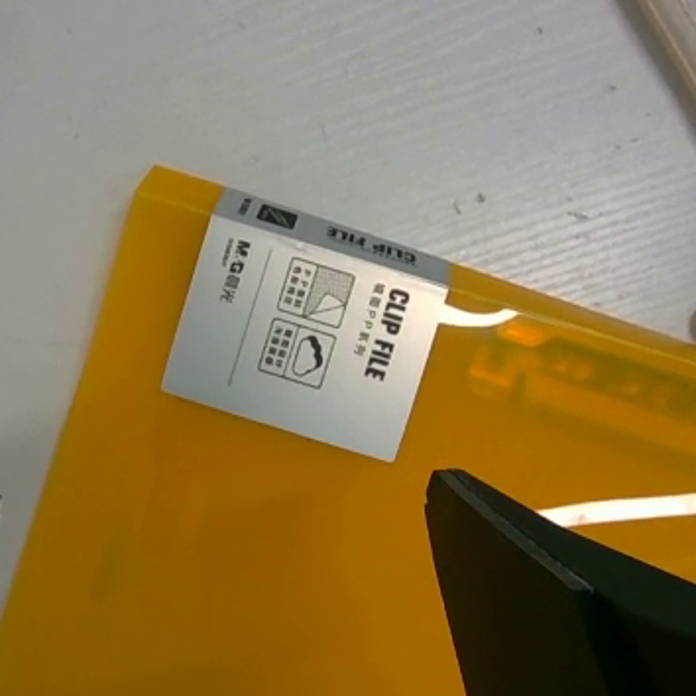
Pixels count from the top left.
Operator: If I flick the folder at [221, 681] sideways toward whichever left-or-right border of the image is farthest, does it go right or left?
Robot: right
Operator: Should someone behind the camera, looking the same way, grab the folder with their left or right hand to avoid reaching across their body?
Robot: left
